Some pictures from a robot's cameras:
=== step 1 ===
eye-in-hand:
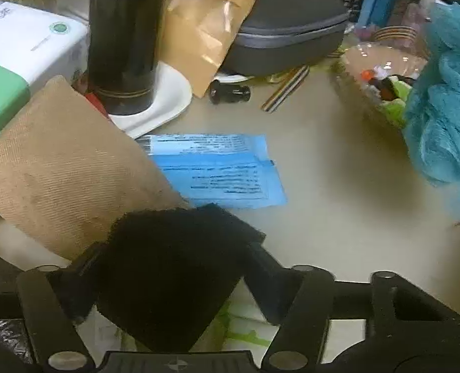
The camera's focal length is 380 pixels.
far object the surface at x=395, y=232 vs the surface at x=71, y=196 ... surface at x=395, y=232
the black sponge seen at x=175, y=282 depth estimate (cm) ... 13
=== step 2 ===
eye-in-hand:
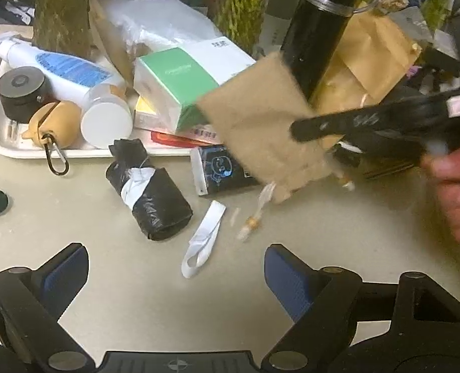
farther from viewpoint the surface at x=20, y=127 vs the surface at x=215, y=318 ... surface at x=20, y=127
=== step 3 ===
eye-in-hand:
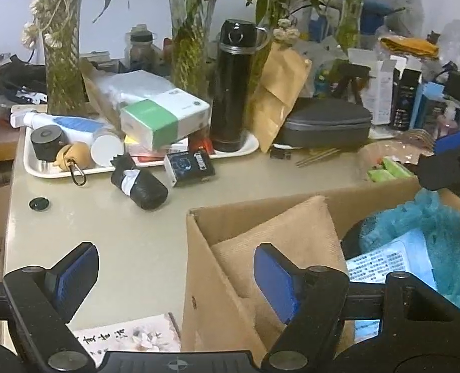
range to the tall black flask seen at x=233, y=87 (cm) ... 63
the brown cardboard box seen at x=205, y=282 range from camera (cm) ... 23
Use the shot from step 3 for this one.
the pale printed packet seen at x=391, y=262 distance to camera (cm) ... 24
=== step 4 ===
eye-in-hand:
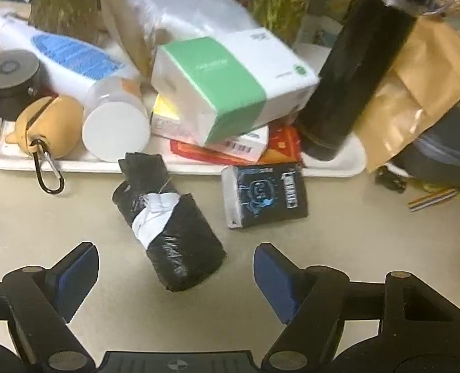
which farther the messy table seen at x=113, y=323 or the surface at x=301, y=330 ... messy table seen at x=113, y=323
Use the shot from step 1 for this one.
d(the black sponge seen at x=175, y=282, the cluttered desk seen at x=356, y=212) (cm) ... 22
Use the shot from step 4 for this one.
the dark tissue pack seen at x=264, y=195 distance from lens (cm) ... 30
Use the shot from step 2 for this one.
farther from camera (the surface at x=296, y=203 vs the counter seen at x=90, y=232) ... surface at x=296, y=203
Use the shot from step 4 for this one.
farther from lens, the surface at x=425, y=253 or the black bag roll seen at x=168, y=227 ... surface at x=425, y=253
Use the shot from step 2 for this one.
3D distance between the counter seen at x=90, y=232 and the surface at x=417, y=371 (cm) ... 31
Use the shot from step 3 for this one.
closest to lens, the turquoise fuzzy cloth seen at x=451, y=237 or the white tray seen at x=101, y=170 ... turquoise fuzzy cloth
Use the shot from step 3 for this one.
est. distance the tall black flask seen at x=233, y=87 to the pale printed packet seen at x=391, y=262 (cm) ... 46
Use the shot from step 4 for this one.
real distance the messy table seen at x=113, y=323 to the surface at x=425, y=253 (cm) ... 33
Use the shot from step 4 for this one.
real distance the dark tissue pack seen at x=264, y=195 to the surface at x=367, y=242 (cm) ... 13
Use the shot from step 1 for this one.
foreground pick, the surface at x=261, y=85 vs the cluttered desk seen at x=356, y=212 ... cluttered desk seen at x=356, y=212
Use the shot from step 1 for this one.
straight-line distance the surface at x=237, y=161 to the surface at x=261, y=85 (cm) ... 15
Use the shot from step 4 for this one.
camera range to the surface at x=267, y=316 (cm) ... 26
